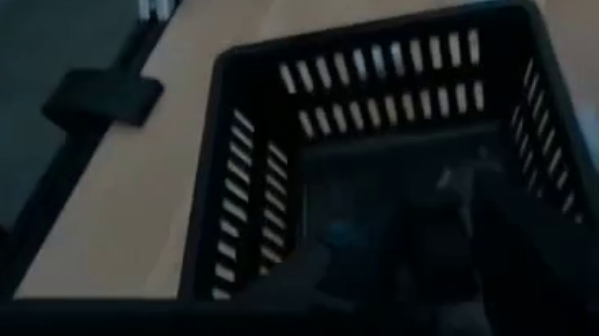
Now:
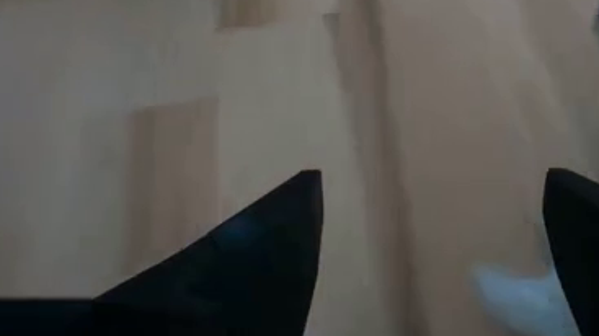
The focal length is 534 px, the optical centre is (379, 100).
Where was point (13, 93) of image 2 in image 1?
out of view
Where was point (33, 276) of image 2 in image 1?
out of view
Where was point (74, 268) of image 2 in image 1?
out of view
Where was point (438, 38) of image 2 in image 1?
out of view
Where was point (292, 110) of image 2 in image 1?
out of view
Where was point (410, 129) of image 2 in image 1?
out of view
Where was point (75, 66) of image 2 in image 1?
out of view
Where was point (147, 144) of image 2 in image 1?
out of view
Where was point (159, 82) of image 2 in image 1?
out of view
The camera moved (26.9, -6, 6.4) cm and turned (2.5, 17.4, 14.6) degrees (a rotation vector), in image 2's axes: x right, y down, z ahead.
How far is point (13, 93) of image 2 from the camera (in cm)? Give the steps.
Same point in image 1: out of view, so can't triangulate
Estimated depth ~ 19.0 cm
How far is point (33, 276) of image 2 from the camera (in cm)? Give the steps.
Same point in image 1: out of view, so can't triangulate
Estimated depth ~ 15.0 cm
